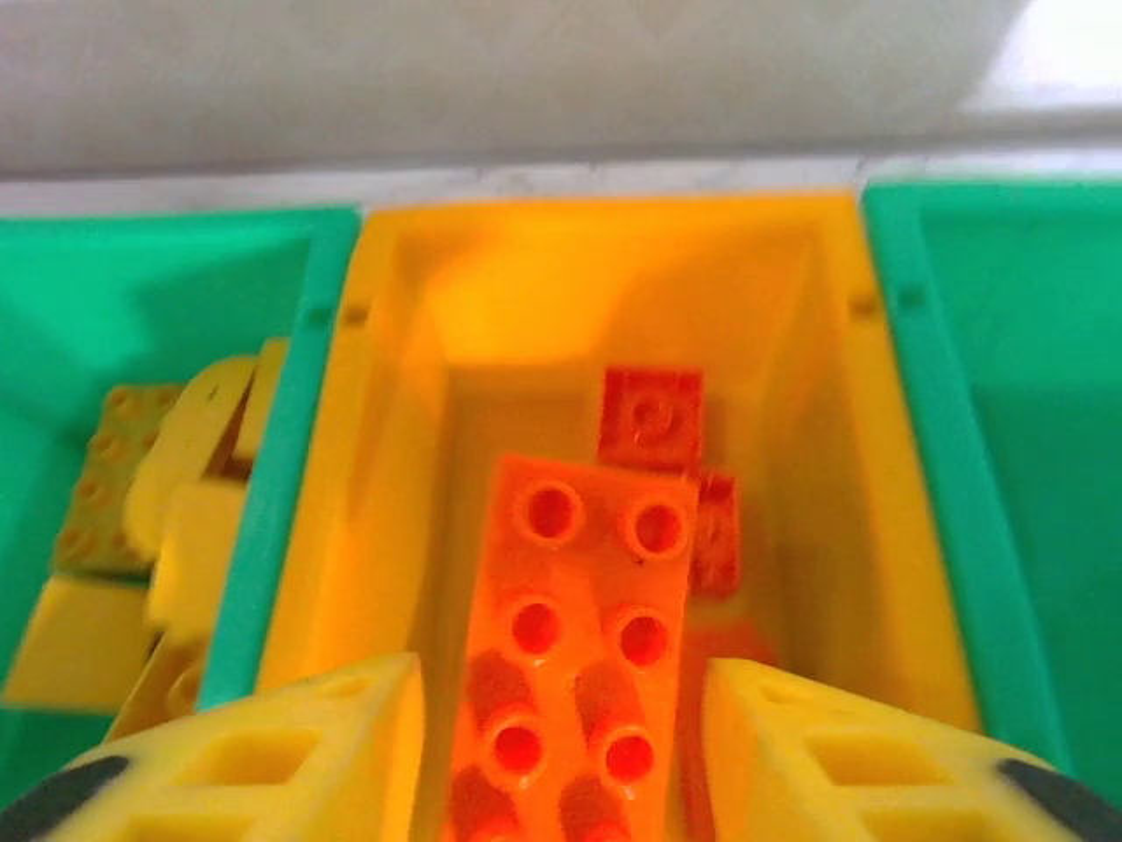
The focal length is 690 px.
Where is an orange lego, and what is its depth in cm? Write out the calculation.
Pixel: (653, 404)
Endpoints: (601, 417), (701, 422)
Size in the image = √((701 − 601)² + (422 − 417)²) = 100 px
Real size ≈ 2.9 cm
Distance from the camera = focal length × real size ÷ size in the image = 690 × 2.9 ÷ 100 = 20.0 cm
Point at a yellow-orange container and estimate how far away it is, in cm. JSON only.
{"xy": [484, 316], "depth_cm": 19.4}
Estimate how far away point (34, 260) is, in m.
0.182
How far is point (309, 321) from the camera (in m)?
0.160
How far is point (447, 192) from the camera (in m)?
0.282
